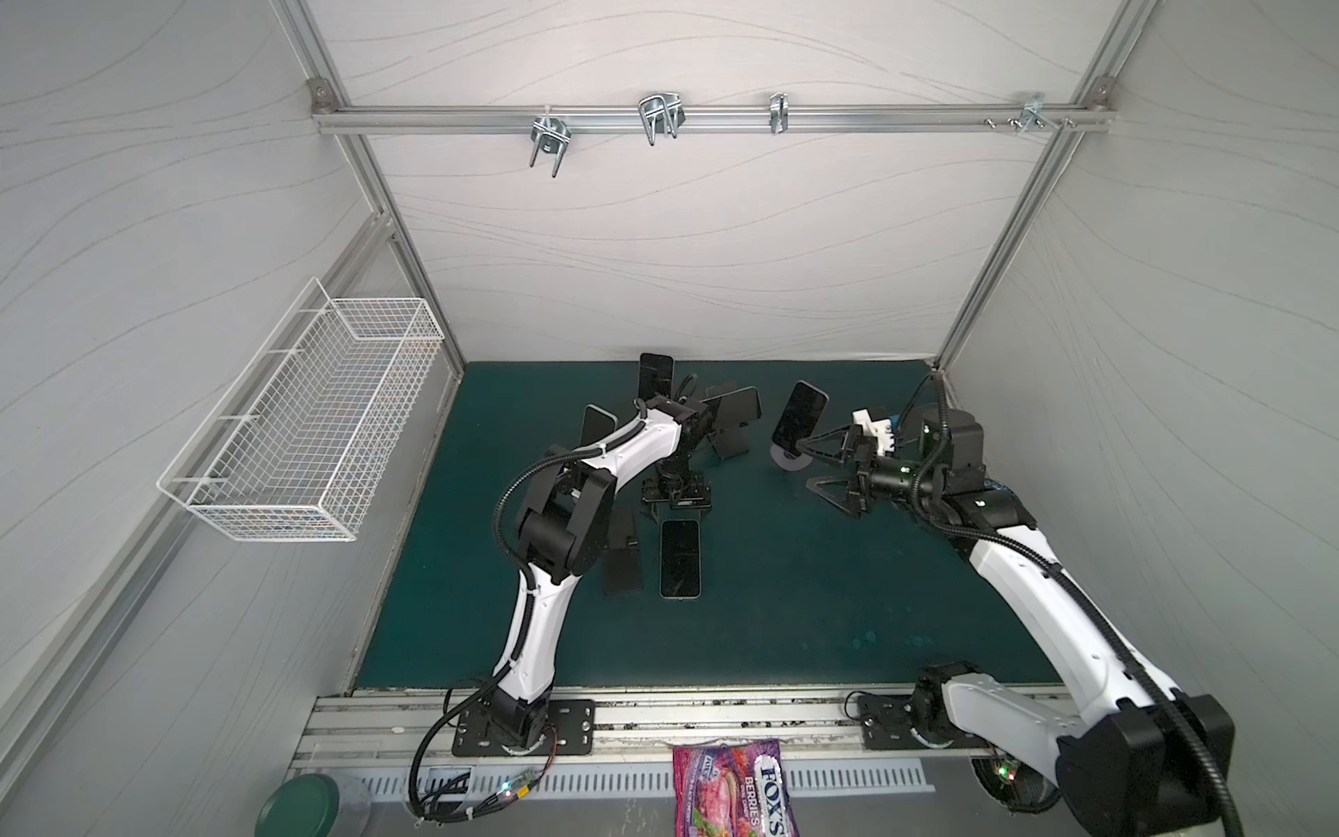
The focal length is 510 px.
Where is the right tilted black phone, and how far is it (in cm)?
(805, 398), 97.6 cm
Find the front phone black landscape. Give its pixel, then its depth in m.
(683, 566), 0.900 m
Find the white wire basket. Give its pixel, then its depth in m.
(307, 431), 0.705 m
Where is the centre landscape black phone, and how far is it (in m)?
(708, 415), 0.871 m
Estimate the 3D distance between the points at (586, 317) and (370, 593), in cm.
68.7
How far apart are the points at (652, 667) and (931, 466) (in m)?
0.516
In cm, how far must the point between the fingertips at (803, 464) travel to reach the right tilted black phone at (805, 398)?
25.9
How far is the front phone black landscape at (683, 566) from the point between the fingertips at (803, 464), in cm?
30.3
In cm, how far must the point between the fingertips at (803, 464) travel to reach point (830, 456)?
8.7
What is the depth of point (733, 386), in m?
1.038
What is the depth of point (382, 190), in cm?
91.3
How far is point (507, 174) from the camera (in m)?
0.918
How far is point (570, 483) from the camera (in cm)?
60.8
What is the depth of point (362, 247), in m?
0.868
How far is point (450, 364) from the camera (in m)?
1.237
